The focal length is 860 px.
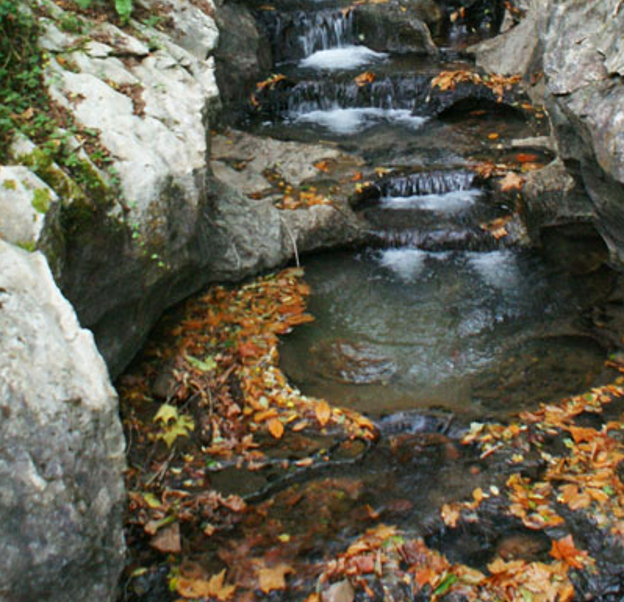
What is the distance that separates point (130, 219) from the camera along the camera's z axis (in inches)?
239

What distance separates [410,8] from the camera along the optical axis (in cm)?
1318

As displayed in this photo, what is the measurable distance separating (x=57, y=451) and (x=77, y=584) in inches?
26.5

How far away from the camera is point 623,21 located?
297 inches

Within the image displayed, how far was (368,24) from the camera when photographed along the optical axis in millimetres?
13135

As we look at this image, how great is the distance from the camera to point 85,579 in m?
4.36

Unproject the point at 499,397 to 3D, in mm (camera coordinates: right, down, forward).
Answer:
(1495, 770, 6800)

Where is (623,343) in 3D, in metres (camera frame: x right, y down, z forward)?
(2.66, 0.36, 7.23)

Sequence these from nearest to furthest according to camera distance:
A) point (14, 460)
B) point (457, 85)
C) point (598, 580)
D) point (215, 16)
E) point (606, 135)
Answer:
point (14, 460) < point (598, 580) < point (606, 135) < point (215, 16) < point (457, 85)

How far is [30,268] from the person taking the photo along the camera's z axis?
4669 mm

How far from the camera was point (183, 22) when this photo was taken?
8.10m

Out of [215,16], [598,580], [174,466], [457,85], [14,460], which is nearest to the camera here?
[14,460]

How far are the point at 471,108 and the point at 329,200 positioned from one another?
319 centimetres

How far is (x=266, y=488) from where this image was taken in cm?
581

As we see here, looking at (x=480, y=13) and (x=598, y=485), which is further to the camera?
(x=480, y=13)

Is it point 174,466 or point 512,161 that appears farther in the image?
point 512,161

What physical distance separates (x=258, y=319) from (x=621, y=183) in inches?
131

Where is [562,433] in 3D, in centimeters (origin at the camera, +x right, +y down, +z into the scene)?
(182, 97, 621)

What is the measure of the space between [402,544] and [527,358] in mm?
2601

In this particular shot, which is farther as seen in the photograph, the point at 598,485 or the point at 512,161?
the point at 512,161

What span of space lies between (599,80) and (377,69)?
535cm

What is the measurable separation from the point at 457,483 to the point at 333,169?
16.9 ft

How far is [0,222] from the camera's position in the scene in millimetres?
4872
